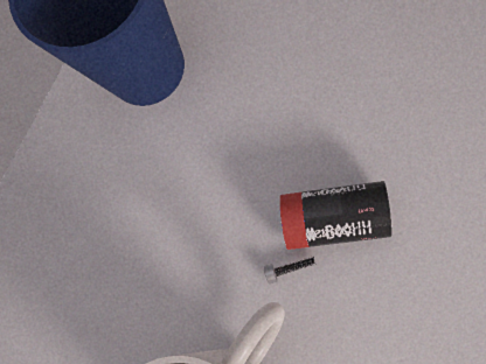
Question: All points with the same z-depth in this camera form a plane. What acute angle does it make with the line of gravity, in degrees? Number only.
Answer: 72

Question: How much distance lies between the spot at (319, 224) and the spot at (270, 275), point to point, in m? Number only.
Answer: 0.05

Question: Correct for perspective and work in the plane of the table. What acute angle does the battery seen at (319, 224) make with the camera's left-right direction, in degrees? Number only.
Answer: 5

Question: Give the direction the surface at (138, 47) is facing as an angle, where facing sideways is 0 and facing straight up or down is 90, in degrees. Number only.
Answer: 7

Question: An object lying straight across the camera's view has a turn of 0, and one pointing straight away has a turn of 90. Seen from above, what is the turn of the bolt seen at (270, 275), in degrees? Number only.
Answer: 16

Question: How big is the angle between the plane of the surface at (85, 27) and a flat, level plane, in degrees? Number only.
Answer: 83

